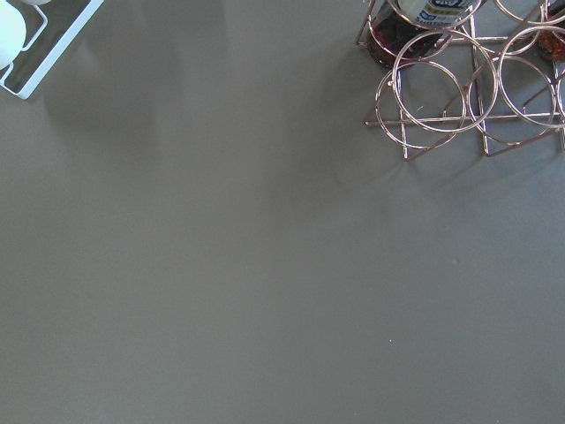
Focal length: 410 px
How far from the camera would you say pixel (158,349) is, in millimeters? Digits only.
=> 412
Checking: how far is pixel (493,223) from my camera right now, in millimeters? Digits only.
=> 424
Find the real distance, not the image one, between pixel (491,34) and pixel (172,234). In millimeters, please. Digits only.
=> 398
What's the camera depth reading for pixel (382,67), in millimeters? Digits only.
=> 432
Is pixel (172,234) less than 800 mm away from where the picture was taken? Return a boolean.
=> true
How far is pixel (174,126) from me, looking through this camera, in millimeters? Digits only.
=> 425
How far does the camera sit from pixel (491,34), in millimeters? Digits only.
=> 437
